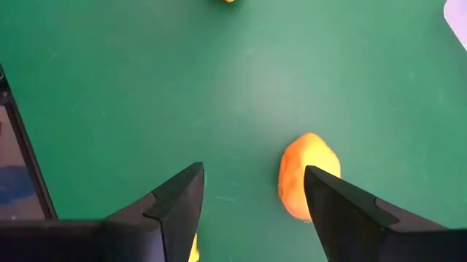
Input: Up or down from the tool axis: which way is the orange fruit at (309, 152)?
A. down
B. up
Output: A
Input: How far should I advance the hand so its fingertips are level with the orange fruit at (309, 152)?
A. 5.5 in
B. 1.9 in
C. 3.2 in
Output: C
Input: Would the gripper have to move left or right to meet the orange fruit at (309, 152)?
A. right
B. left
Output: A
